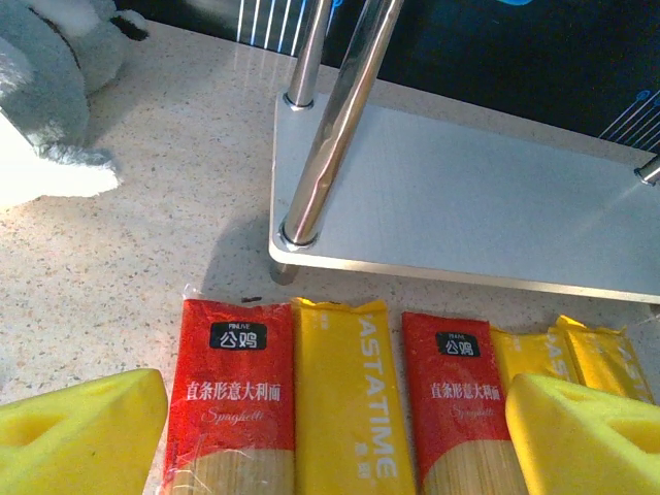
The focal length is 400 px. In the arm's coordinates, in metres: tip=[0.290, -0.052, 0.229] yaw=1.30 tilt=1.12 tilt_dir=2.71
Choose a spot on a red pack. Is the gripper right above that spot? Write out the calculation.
Red pack: at (230, 428)
Where the gripper would land: (237, 478)
Offset right in the image ≈ -0.009 m
Offset up in the image ≈ 0.028 m
Image right, in the arm's axes = (cos(yaw), sin(yaw)) = (cos(1.30), sin(1.30)) = (0.267, 0.964)
Image up, in the arm's axes = (-sin(yaw), cos(yaw)) = (-0.964, 0.267)
Move = offset right * image right + offset up * image up = -0.009 * (0.267, 0.964) + 0.028 * (-0.964, 0.267) = (-0.029, -0.001) m
Goal = tip + move = (0.290, -0.052) + (-0.029, -0.001) = (0.261, -0.053) m
Length of the move = sqrt((-0.029)^2 + (-0.001)^2) = 0.029 m
Lined up (within 0.02 m)? 0.029 >= 0.02, so no
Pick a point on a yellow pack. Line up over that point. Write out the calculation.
Yellow pack: at (352, 448)
Where the gripper would land: (237, 478)
Offset right in the image ≈ 0.074 m
Offset up in the image ≈ 0.023 m
Image right, in the arm's axes = (cos(yaw), sin(yaw)) = (cos(1.30), sin(1.30)) = (0.267, 0.964)
Image up, in the arm's axes = (-sin(yaw), cos(yaw)) = (-0.964, 0.267)
Move = offset right * image right + offset up * image up = 0.074 * (0.267, 0.964) + 0.023 * (-0.964, 0.267) = (-0.002, 0.077) m
Goal = tip + move = (0.290, -0.052) + (-0.002, 0.077) = (0.288, 0.025) m
Length of the move = sqrt((-0.002)^2 + 0.077^2) = 0.077 m
Lined up before the move (within 0.02 m)? 0.077 >= 0.02, so no
